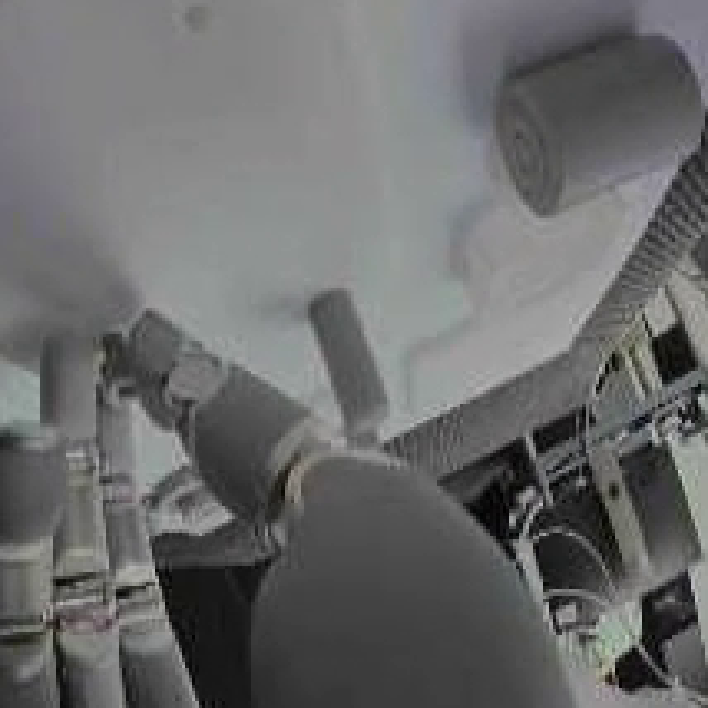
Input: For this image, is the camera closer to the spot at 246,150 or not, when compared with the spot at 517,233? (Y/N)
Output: Y
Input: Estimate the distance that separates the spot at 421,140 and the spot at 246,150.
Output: 2.0 in
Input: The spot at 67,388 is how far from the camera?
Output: 3.8 in
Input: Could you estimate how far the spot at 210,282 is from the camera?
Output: 4.6 in
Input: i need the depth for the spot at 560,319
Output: 11.9 in
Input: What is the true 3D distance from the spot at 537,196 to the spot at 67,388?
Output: 5.1 in
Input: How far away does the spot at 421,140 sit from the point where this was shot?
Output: 4.7 in
